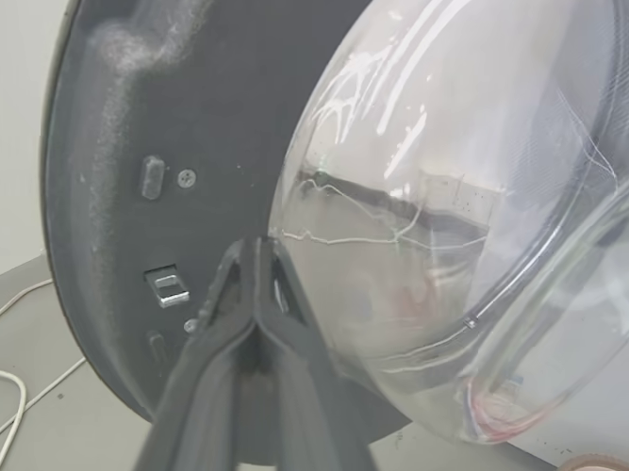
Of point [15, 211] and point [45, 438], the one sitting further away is point [15, 211].
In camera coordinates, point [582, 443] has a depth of 621 mm.
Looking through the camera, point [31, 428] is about 652 mm away.
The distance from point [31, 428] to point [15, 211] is 407 mm.
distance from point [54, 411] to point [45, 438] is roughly 46 mm
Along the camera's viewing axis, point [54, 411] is 680 mm out.
